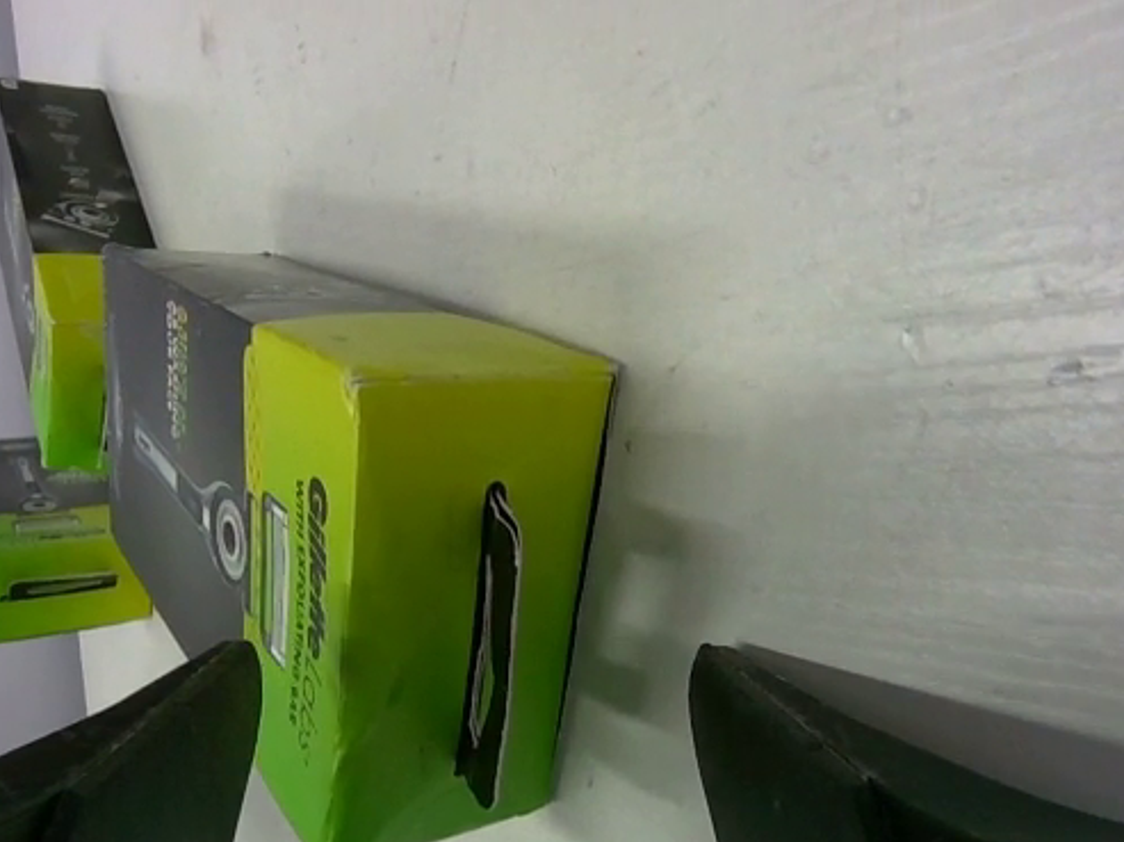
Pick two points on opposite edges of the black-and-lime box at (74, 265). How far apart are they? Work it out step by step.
True size ≈ 20.1 cm
Endpoints: (66, 86), (85, 469)
Size in pixels = √((85 - 66)² + (469 - 86)²) = 383 px
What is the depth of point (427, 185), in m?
0.213
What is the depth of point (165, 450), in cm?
23.1
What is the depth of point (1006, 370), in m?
0.107
